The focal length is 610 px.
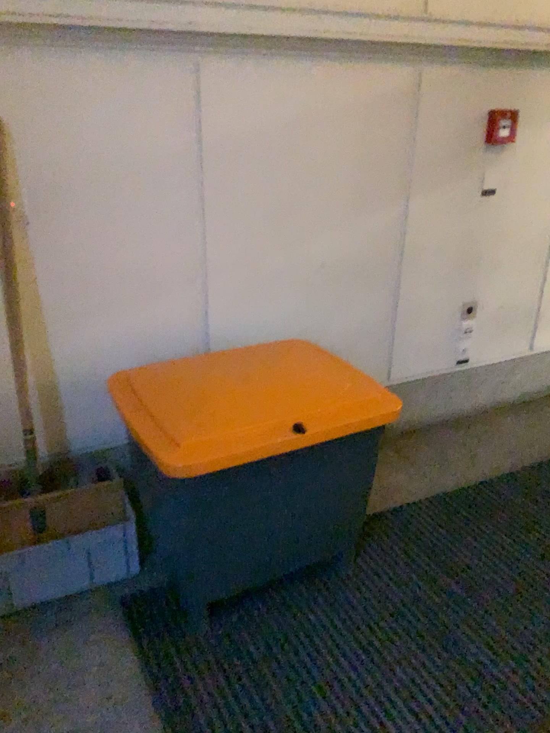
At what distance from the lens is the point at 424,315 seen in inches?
112

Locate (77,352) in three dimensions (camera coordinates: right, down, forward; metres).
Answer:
(-0.70, -0.02, 2.15)

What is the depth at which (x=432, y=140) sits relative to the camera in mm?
2506

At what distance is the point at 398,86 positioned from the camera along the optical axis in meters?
2.34

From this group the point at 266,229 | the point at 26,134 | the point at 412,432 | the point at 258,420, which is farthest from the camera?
the point at 412,432

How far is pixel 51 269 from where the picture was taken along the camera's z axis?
2.00m

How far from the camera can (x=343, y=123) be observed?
90.5 inches

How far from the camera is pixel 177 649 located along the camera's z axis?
1828mm

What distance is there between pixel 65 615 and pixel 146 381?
2.61 feet

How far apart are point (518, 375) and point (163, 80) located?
7.66 feet

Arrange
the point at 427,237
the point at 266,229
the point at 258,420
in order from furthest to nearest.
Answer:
the point at 427,237
the point at 266,229
the point at 258,420

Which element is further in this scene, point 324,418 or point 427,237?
point 427,237

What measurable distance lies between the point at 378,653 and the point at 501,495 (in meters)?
1.02

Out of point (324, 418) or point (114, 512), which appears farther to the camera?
point (114, 512)

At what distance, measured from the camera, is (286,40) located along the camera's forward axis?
6.72ft

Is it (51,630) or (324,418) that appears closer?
(324,418)

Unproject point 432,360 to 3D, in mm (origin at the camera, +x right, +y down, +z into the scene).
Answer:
(775, 11, 2973)

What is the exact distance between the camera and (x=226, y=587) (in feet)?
6.15

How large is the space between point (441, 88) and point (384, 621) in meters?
2.01

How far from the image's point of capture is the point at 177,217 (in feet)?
6.99

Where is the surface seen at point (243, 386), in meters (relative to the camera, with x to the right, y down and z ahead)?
(-0.09, 0.09, 1.87)

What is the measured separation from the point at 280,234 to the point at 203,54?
2.25 feet

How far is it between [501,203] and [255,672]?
2227mm
